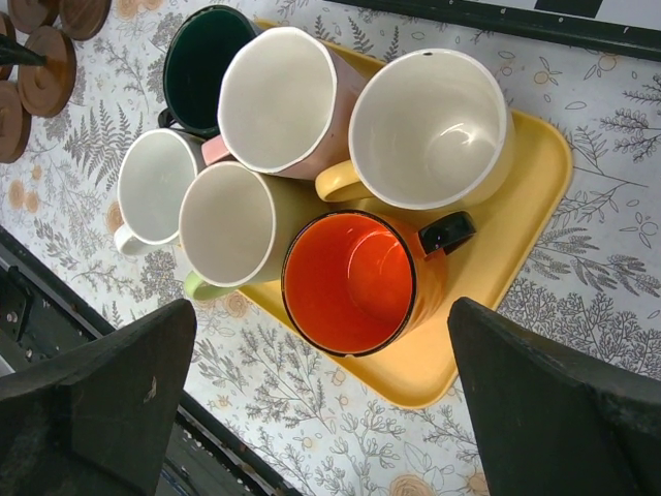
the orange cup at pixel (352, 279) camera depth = 337 millimetres.
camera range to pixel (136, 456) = 103 millimetres.
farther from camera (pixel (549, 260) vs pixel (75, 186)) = Pixel (75, 186).
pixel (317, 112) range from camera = 266 millimetres.
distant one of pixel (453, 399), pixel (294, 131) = Pixel (453, 399).
